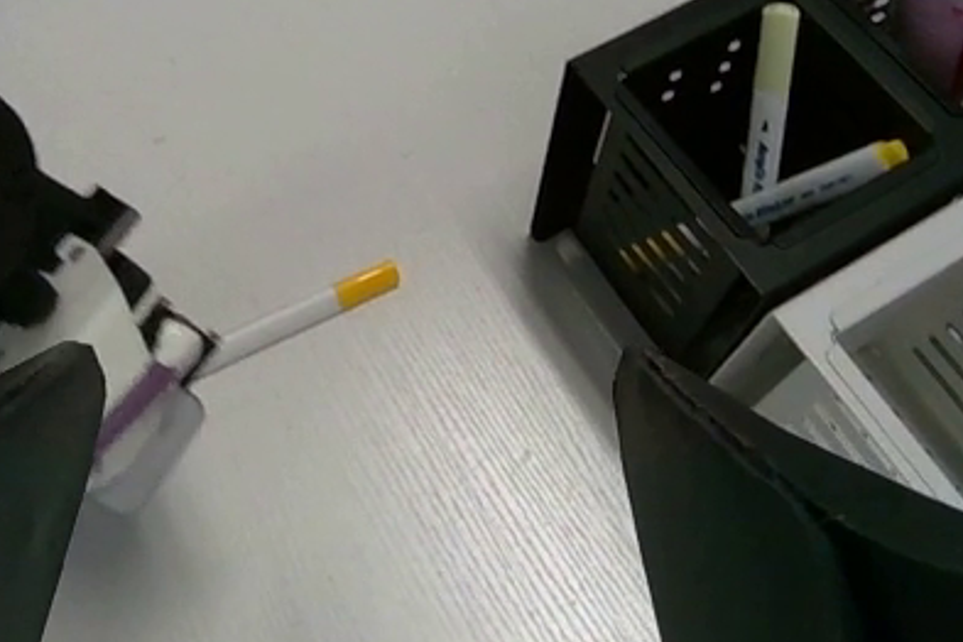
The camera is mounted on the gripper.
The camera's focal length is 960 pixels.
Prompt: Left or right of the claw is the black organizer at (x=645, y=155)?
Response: My answer: right.

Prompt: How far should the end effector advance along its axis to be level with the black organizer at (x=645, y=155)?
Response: 160 mm along the approach axis.

